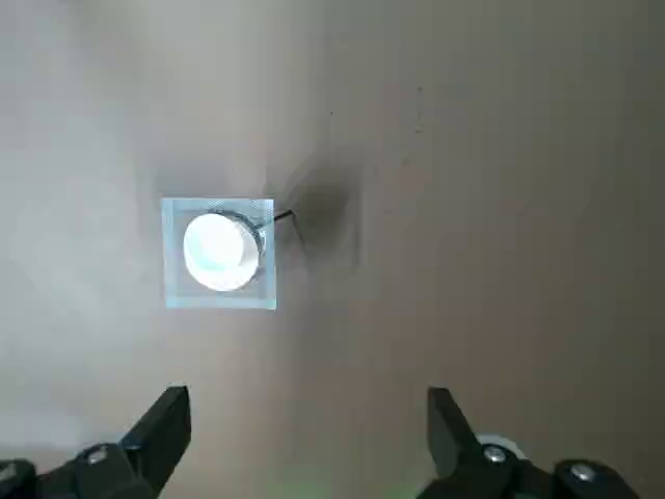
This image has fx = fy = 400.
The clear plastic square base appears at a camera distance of 46.0 centimetres.
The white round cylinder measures 7.9 centimetres across.
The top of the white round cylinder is 15.0 centimetres above the table.
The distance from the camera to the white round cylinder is 44.3 centimetres.
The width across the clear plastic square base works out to 12.6 centimetres.
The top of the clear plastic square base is 12.9 centimetres above the table.
